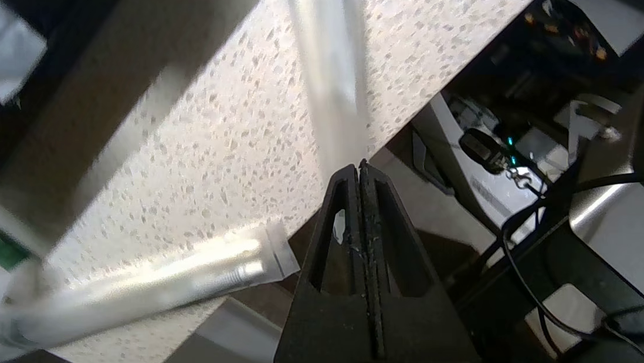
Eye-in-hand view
How far back from the lens is the spot at (463, 231)?
The camera is separated from the spot at (463, 231) by 1257 millimetres.
How far does the spot at (109, 103) sit from the spot at (640, 335)?
In the real scene, the spot at (640, 335) and the spot at (109, 103) are separated by 392 millimetres, point to point.
i need the depth for the spot at (4, 340)
The estimated depth of the spot at (4, 340) from the camera is 245 millimetres.
How distant is the spot at (463, 231) from the spot at (4, 340)?
A straight line from the spot at (4, 340) to the spot at (463, 231) would be 1223 millimetres long.
